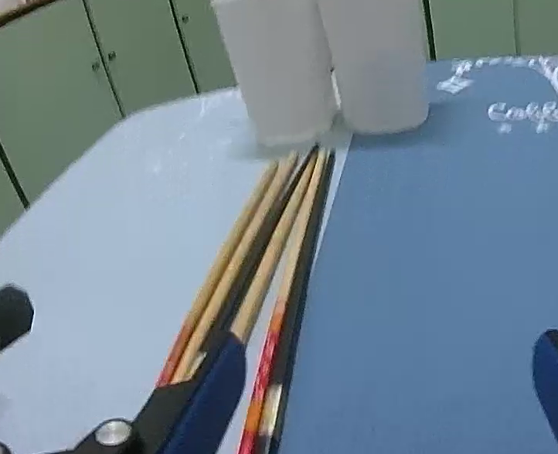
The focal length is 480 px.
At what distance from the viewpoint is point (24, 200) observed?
56.55 inches

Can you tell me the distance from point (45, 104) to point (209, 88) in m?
0.852

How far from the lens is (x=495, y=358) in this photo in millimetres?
161

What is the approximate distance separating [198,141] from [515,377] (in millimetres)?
351

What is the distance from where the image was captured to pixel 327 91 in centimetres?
35.4

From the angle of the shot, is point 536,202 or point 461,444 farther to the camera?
point 536,202

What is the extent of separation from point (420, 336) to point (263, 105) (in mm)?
238

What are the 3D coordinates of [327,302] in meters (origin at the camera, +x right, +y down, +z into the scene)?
(0.022, 0.034, 0.215)

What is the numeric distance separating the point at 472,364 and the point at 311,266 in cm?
10.0

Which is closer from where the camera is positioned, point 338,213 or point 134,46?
point 338,213

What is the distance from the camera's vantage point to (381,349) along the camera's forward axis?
18.3cm

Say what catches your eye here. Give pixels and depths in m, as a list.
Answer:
- dark blue mat (505, 255): 0.203 m

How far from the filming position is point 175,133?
0.470m

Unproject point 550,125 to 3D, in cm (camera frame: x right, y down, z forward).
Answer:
(18.7, -7.2, 28.7)

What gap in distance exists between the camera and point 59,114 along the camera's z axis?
4.889 feet

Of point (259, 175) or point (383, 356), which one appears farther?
point (259, 175)

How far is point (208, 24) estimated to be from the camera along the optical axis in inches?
80.46

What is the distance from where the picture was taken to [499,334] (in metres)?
0.169
